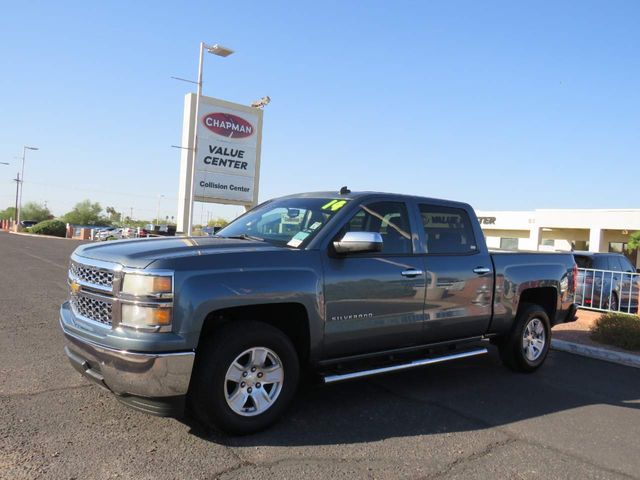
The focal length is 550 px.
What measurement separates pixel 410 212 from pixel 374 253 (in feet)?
2.62

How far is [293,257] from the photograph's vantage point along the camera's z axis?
14.5 feet

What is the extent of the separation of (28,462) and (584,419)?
4.58 metres

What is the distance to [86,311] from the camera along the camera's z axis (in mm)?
4230

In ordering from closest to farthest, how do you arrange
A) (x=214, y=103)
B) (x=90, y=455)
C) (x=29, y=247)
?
(x=90, y=455) → (x=214, y=103) → (x=29, y=247)

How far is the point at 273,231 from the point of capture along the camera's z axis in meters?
5.17

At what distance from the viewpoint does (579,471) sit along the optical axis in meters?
3.88

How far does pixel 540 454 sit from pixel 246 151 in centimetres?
1948

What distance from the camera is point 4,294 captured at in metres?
10.2

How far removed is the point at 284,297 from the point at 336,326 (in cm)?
60

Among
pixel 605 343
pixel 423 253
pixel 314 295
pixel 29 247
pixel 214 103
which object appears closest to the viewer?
pixel 314 295

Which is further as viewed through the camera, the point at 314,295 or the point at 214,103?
the point at 214,103

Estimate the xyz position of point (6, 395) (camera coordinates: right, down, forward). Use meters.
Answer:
(-2.70, 1.34, 4.70)

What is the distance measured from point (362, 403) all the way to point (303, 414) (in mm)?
650

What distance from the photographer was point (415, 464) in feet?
12.5

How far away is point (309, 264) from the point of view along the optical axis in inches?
176

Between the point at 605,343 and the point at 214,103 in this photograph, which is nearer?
the point at 605,343

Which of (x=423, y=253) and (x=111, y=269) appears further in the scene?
(x=423, y=253)

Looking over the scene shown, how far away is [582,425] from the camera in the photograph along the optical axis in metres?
4.86

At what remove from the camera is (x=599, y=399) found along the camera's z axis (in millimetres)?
5762

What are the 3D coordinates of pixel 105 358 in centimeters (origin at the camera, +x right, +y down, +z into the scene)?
(-151, 83, 384)

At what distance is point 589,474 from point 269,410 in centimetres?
234

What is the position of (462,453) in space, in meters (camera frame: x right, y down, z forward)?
(1.06, 1.58, 4.05)
